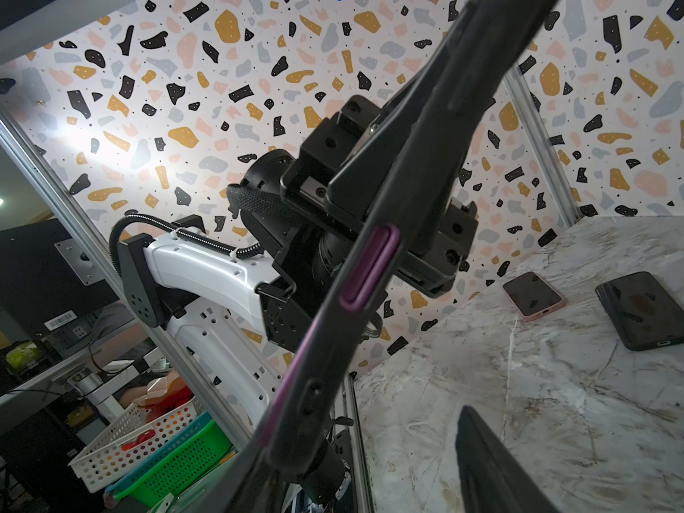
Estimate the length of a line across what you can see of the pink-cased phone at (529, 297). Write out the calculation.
Real span ≈ 7.4 cm
Edge pixels: (515, 305), (550, 286)
Apparent span = √((550 - 515)² + (305 - 286)²) = 40 px
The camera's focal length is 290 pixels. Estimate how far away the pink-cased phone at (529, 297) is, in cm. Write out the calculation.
Distance from the camera = focal length · real span / apparent span = 290 · 7.4 / 40 = 53.6 cm
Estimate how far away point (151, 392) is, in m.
0.85
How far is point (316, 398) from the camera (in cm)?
6.4
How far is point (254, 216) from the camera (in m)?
0.23
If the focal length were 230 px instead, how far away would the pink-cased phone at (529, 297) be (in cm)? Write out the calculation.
Distance from the camera = focal length · real span / apparent span = 230 · 7.4 / 40 = 42.5 cm
